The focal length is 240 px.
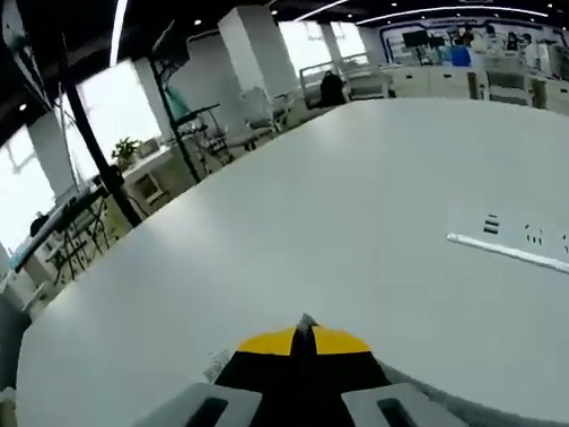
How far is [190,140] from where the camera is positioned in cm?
179.6

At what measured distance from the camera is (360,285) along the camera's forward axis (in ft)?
0.487

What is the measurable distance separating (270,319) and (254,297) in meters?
0.026

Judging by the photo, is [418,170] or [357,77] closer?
[418,170]

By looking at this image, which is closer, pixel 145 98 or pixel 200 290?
pixel 200 290

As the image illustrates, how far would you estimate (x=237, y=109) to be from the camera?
4465 mm

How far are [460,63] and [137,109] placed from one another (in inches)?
197.79

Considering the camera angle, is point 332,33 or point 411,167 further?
point 332,33

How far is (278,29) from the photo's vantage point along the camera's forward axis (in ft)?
11.524

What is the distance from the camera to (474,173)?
0.201m

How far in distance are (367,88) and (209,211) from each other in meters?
2.478

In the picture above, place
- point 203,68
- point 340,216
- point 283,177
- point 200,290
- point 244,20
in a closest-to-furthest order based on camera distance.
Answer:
point 200,290 < point 340,216 < point 283,177 < point 244,20 < point 203,68

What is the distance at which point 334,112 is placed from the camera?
2.177 ft

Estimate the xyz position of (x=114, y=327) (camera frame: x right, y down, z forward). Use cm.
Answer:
(-17.8, 11.4, 18.0)

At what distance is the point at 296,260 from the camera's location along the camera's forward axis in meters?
0.190

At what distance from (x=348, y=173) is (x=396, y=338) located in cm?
22.0

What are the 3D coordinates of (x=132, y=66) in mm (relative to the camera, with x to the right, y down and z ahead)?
(-2896, -2786, 3189)

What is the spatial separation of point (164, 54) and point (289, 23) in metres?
4.528

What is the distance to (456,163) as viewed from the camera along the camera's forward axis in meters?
0.230

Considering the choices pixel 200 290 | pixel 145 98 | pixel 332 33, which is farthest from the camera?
pixel 332 33

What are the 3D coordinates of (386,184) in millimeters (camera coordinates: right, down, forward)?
(109, -32, 240)

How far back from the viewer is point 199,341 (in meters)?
0.146

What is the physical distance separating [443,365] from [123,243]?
0.461 metres
